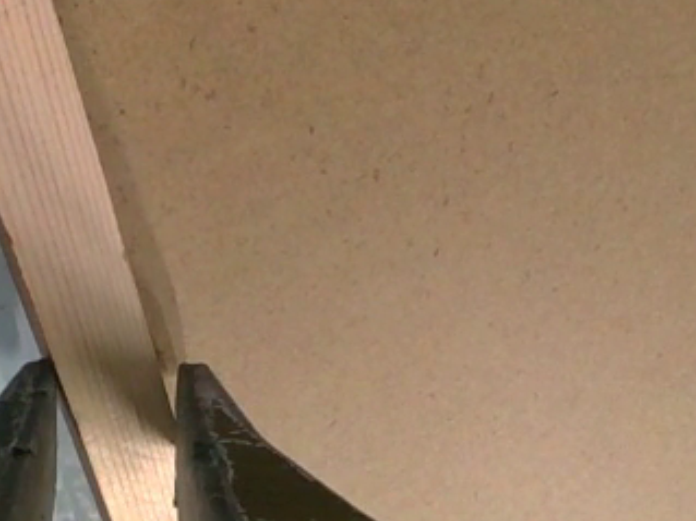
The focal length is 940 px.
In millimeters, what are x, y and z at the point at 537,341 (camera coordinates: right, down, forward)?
(36, 16, 198)

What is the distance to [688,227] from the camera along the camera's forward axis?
0.674 feet

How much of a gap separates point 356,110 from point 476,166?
0.028 m

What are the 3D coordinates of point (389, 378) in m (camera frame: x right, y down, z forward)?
(0.007, 0.022, 0.181)

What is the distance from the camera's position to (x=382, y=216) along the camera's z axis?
16.5cm

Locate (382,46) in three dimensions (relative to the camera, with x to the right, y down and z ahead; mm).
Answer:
(5, -33, 150)

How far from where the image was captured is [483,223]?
177mm

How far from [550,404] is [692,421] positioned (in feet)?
0.147

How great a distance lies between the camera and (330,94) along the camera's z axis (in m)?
0.149

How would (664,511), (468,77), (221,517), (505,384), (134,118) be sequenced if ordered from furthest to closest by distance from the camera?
1. (664,511)
2. (505,384)
3. (468,77)
4. (134,118)
5. (221,517)

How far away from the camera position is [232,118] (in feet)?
0.466

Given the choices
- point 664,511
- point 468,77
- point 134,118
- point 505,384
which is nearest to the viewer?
point 134,118

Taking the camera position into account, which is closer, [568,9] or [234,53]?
[234,53]

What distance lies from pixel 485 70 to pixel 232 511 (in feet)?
0.324

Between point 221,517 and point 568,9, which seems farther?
point 568,9

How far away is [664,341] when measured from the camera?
0.713 feet

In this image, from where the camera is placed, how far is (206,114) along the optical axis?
0.140 metres

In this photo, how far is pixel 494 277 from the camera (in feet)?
0.605

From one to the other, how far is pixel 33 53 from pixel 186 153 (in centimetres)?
3.1

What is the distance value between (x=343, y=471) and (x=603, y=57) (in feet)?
0.289

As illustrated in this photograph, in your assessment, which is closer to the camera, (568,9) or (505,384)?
(568,9)

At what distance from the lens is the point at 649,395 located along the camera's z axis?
223mm

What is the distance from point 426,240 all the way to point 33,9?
0.272ft
